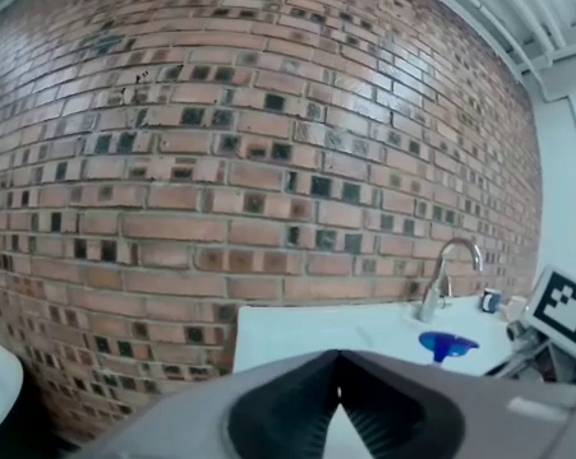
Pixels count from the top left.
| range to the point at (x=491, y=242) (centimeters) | 54.0 |
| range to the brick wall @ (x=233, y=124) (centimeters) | 41.1 |
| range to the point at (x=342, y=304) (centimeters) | 45.1 |
